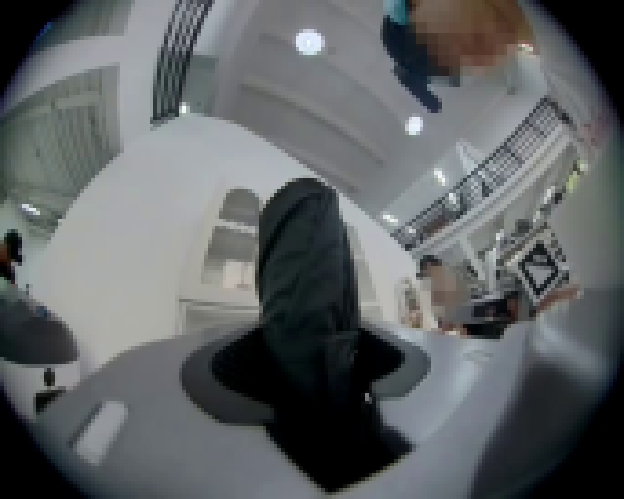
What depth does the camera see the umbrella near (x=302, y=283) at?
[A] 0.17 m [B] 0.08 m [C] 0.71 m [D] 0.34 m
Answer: B
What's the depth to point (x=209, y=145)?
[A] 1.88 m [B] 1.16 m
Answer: B
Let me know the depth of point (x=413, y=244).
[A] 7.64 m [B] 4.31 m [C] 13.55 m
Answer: B
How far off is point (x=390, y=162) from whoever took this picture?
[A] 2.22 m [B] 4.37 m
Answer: B
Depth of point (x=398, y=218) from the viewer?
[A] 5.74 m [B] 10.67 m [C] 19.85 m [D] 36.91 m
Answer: A
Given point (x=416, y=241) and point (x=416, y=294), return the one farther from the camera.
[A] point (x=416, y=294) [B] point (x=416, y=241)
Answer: B
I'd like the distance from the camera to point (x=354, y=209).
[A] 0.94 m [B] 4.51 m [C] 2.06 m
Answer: C
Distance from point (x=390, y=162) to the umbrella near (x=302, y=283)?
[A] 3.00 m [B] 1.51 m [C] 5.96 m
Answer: C
